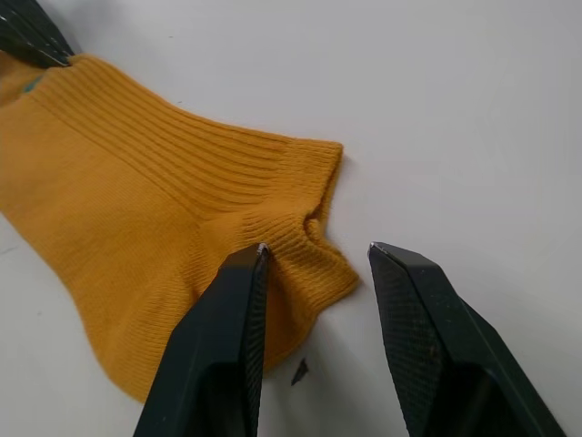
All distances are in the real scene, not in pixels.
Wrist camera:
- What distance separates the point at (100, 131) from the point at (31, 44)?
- My estimate is 71mm.
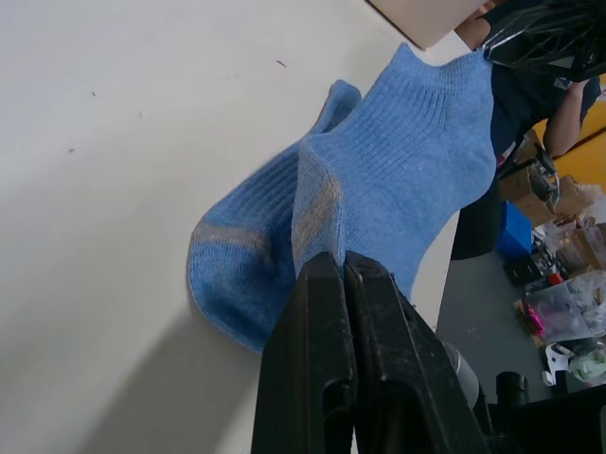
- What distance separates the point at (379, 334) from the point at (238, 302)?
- My estimate is 73mm.
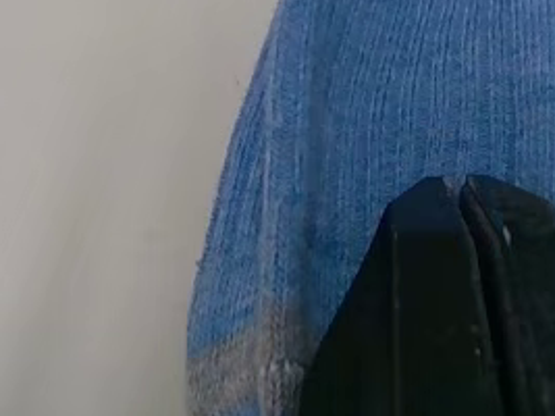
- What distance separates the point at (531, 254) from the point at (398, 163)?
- My estimate is 31mm.
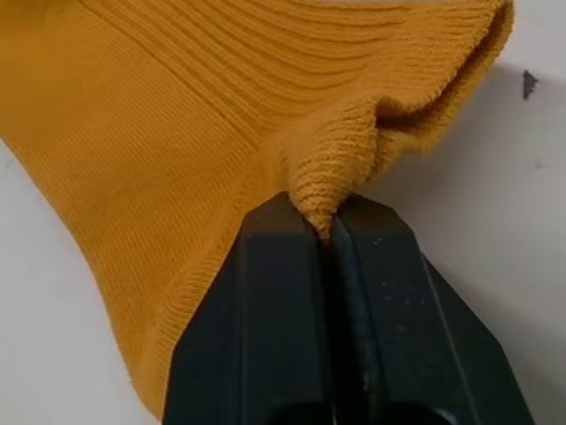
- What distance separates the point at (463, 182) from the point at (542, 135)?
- My estimate is 18mm.
